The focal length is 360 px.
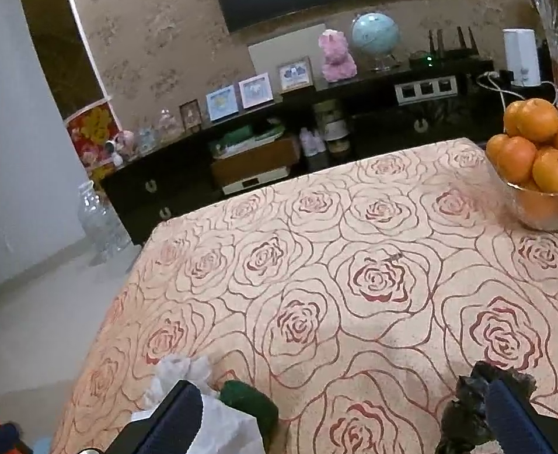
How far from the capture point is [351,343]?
0.975ft

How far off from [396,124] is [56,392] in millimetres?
1617

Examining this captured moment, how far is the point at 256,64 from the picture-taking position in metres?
1.634

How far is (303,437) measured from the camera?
0.767ft

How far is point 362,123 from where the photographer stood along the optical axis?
1.267 metres

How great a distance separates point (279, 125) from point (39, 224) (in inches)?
74.99

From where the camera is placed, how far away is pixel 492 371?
6.58 inches

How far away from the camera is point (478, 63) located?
1.132 m

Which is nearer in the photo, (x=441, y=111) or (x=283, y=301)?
(x=283, y=301)

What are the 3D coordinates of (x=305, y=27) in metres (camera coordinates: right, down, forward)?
(0.083, -0.957, 1.536)

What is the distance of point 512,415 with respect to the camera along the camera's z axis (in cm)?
7.3

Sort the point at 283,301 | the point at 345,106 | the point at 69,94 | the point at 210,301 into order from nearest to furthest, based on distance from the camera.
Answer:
the point at 283,301, the point at 210,301, the point at 345,106, the point at 69,94

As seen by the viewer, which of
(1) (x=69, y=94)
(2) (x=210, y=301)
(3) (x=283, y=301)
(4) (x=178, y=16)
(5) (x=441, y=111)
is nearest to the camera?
(3) (x=283, y=301)

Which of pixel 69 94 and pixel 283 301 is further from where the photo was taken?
pixel 69 94

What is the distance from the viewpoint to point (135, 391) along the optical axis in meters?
0.343

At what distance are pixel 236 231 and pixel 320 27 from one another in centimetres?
137.1

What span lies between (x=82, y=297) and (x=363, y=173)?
163.3cm

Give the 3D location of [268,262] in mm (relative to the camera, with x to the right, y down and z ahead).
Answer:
(-14, 44, 460)

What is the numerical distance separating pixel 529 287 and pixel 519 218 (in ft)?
0.317

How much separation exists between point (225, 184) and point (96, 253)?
44.21 inches

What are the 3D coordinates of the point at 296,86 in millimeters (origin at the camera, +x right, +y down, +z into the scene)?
(48, -545, 1329)

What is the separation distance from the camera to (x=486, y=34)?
141.7 cm
